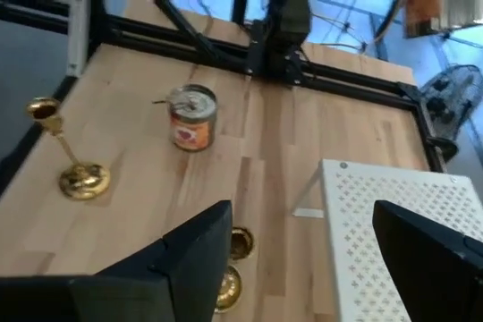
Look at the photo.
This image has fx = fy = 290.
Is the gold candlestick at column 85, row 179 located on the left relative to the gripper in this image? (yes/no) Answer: yes
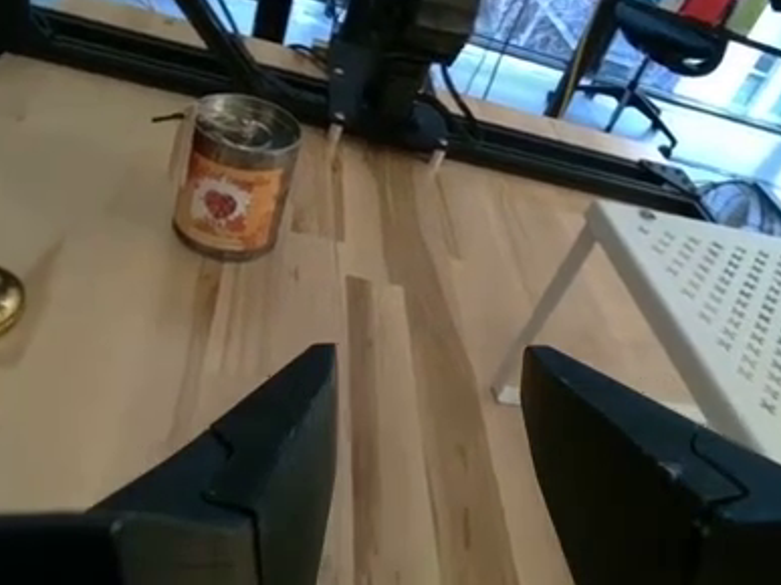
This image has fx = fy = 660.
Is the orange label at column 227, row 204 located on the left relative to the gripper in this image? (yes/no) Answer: yes
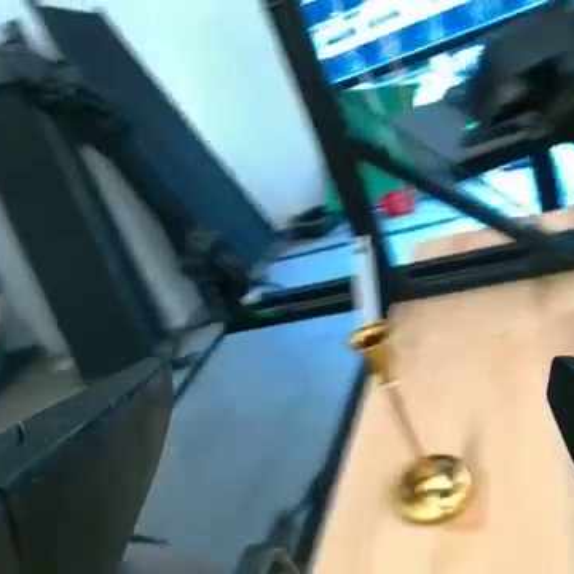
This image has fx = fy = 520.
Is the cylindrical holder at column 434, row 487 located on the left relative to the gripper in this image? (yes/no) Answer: no
